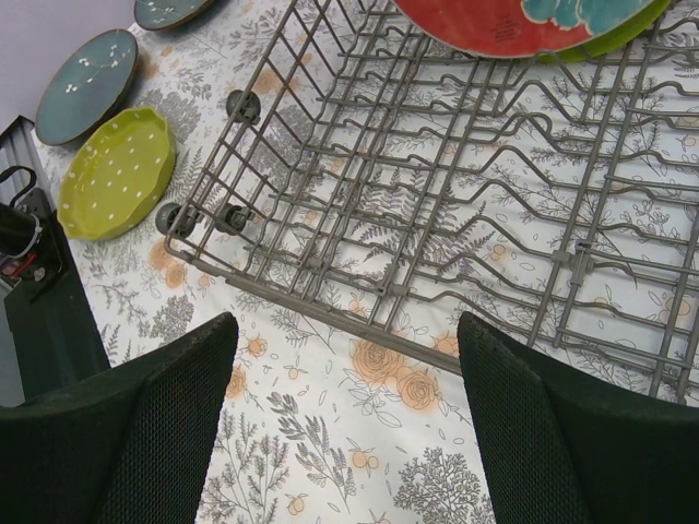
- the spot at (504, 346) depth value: 4.2 inches
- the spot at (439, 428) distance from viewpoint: 11.8 inches
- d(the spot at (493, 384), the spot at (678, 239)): 9.7 inches
